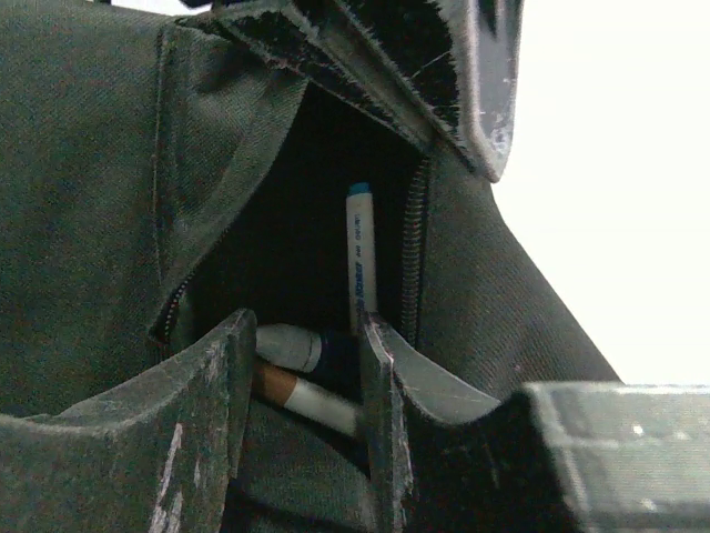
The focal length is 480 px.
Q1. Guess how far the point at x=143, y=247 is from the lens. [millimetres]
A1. 168 millimeters

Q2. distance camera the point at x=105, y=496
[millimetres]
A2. 53 millimeters

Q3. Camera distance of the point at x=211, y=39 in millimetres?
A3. 174 millimeters

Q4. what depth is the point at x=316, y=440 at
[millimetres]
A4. 151 millimeters

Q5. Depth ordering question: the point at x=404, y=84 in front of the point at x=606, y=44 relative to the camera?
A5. yes

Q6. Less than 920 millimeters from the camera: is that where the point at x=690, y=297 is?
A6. yes

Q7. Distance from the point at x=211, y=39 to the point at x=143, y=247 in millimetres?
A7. 80 millimeters

